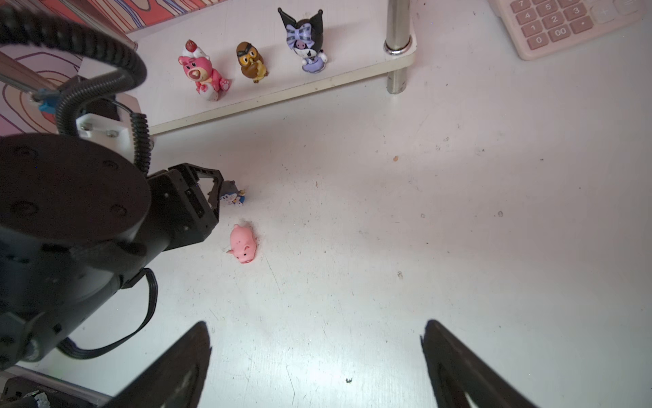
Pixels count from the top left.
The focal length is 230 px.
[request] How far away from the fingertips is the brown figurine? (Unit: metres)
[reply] 0.307
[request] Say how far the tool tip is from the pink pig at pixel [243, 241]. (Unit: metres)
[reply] 0.239
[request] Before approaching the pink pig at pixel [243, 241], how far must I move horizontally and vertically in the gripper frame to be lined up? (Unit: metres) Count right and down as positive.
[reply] -0.100, 0.095
